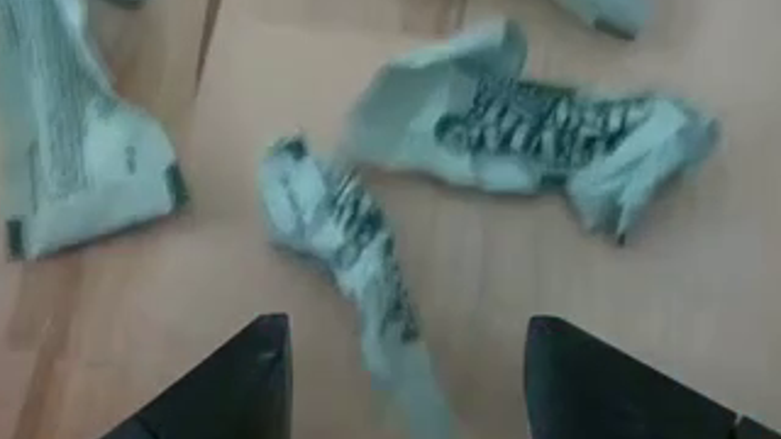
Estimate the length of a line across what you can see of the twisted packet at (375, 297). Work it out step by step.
True size ≈ 4.8 cm
Opposite edges: (274, 145), (447, 405)
Apparent size = √((447 - 274)² + (405 - 145)²) = 312 px
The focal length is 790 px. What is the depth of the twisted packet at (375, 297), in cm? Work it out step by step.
Distance = focal length × true size / apparent size = 790 × 4.8 / 312 = 12.2 cm
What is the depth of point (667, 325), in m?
0.117
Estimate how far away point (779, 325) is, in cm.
11.5
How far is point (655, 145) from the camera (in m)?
0.115
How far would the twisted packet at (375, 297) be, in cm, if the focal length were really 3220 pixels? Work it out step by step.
Distance = focal length × true size / apparent size = 3220 × 4.8 / 312 = 49.5 cm
